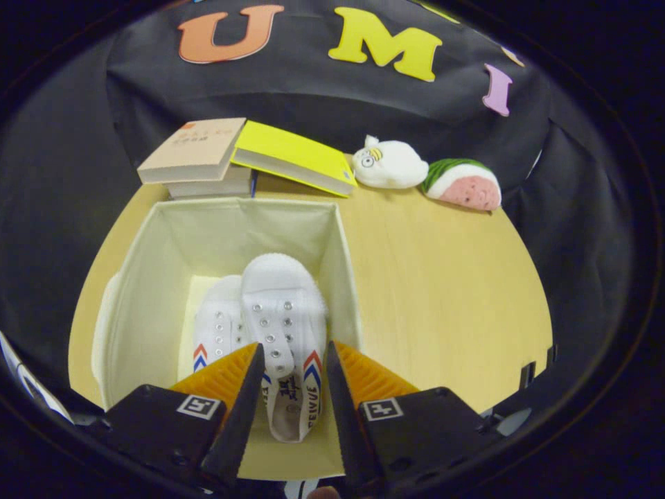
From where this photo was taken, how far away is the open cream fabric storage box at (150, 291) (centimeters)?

17.3 centimeters.

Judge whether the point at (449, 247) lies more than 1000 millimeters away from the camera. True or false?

false

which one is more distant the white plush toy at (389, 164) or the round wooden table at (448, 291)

I'd go with the white plush toy.

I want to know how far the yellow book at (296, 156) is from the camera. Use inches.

Its depth is about 16.0 inches.

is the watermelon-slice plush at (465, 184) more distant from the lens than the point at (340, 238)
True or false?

true

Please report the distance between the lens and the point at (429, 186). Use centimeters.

About 52.9 centimeters from the camera.

